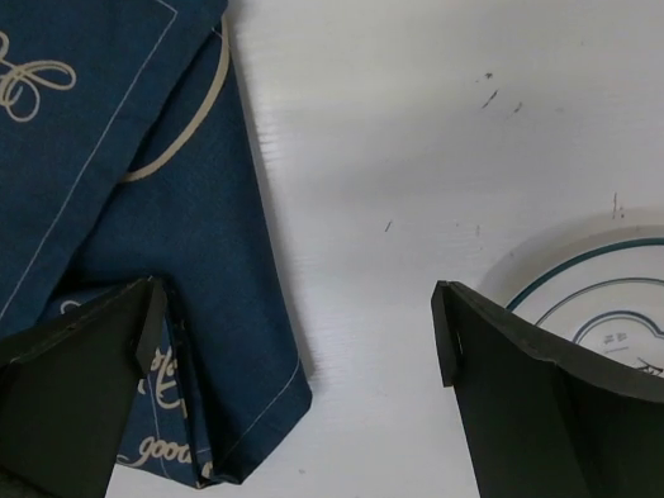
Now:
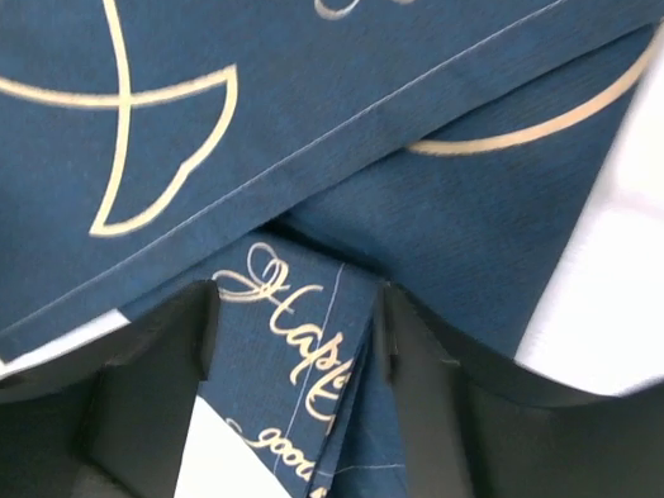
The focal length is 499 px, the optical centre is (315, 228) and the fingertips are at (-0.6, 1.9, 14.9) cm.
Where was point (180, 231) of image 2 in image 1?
out of view
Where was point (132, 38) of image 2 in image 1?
out of view
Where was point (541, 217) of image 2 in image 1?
[224, 178]
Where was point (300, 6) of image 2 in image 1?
[2, 124]
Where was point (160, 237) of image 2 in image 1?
out of view
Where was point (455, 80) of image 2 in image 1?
[126, 121]
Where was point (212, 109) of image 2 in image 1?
out of view
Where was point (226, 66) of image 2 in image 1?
out of view
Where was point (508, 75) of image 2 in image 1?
[153, 103]
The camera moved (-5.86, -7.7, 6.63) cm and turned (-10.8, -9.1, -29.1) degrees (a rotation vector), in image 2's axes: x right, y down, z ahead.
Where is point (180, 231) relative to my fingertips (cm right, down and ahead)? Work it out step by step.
In image 1: out of view, so can't triangulate
Depth ≈ 21.7 cm
Right of the camera = (x − centre x) × depth ÷ focal length = (180 − 315) × 21.7 ÷ 499 = -5.9 cm
Down from the camera = (y − centre y) × depth ÷ focal length = (231 − 228) × 21.7 ÷ 499 = 0.1 cm
Offset = (right, down, depth) − fingertips = (-5.9, 0.1, 21.7) − (-0.6, 1.9, 14.9) = (-5.3, -1.8, 6.8) cm
Would closing now pinch that exact spot? no
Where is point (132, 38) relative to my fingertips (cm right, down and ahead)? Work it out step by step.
In image 1: out of view, so can't triangulate
Depth ≈ 19.5 cm
Right of the camera = (x − centre x) × depth ÷ focal length = (132 − 315) × 19.5 ÷ 499 = -7.2 cm
Down from the camera = (y − centre y) × depth ÷ focal length = (38 − 228) × 19.5 ÷ 499 = -7.4 cm
Offset = (right, down, depth) − fingertips = (-7.2, -7.4, 19.5) − (-0.6, 1.9, 14.9) = (-6.6, -9.3, 4.6) cm
Would closing now pinch that exact spot? no
